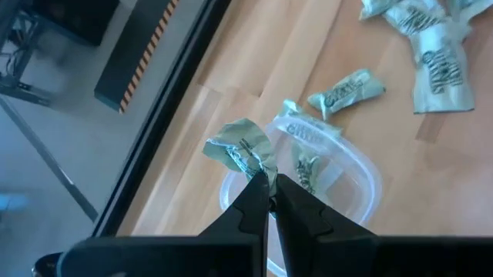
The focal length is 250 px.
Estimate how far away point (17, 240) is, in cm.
210.3
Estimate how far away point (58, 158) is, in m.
2.089
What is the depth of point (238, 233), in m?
0.059
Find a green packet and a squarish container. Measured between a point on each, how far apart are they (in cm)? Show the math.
Green packet: pixel (360, 87), depth ≈ 18.6 cm
Squarish container: pixel (350, 179), depth ≈ 18.6 cm
Gap in the image plane ≈ 7.0 cm
Depth gap = 18.6 - 18.6 = 0.0 cm
Distance = √(gap in the image plane² + depth gap²) = √(7.0² + 0.0²) = 7.0 cm
